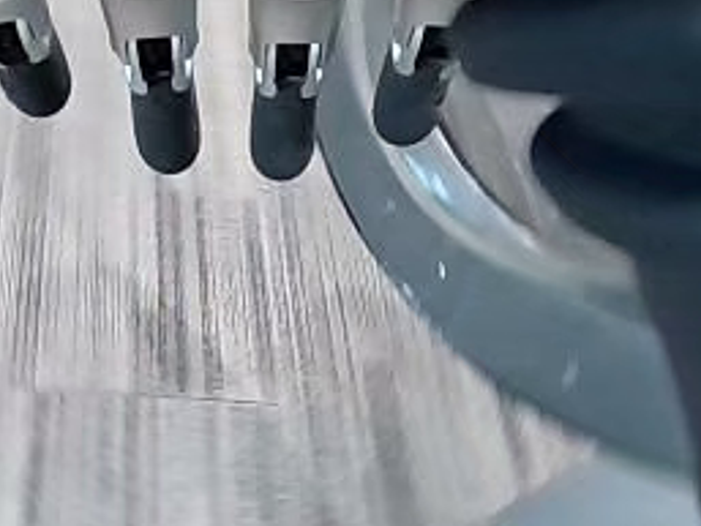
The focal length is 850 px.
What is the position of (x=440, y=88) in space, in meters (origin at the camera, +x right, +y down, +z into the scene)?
(0.016, -0.031, 0.156)

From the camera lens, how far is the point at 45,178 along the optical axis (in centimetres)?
68.1

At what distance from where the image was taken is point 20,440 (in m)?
0.575

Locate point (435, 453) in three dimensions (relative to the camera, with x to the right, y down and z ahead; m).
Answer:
(0.066, 0.156, 0.705)

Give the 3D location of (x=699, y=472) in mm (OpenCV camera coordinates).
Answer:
(33, 20, 85)

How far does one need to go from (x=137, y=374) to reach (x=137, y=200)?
0.159 metres

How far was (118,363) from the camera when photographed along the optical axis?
63.1cm

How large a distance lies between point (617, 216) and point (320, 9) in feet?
0.255

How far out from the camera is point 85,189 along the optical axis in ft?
2.269

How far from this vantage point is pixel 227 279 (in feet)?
2.313

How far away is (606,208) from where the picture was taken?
7.1cm

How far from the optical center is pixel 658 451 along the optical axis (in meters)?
0.242

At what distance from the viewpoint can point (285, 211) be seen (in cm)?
76.4

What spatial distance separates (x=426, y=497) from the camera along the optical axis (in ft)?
2.233

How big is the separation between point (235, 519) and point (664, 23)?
59.4 centimetres
